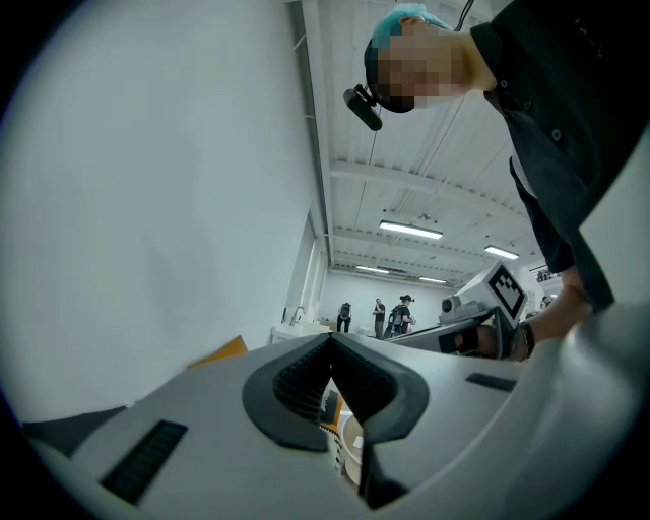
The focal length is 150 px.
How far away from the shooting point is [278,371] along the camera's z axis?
61 millimetres

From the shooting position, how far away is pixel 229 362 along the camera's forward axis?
64mm

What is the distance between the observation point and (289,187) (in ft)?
4.13

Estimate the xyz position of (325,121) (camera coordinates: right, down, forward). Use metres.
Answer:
(-0.021, -1.308, 1.187)

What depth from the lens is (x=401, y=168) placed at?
1.72 m

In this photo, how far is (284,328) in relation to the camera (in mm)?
1433

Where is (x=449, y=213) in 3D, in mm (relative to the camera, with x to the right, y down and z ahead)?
(2146, -764, 2231)

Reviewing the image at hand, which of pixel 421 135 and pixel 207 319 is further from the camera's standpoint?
pixel 421 135

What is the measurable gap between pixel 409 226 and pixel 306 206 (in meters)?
1.76

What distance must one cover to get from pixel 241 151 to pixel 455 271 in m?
6.35

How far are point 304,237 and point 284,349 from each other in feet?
8.59

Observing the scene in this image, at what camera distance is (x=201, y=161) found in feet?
1.34

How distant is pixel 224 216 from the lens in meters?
0.60

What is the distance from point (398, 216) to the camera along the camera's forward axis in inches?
107.22

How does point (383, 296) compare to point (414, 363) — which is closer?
point (414, 363)

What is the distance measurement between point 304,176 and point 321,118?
0.62m

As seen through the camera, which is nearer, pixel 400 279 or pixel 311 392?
pixel 311 392
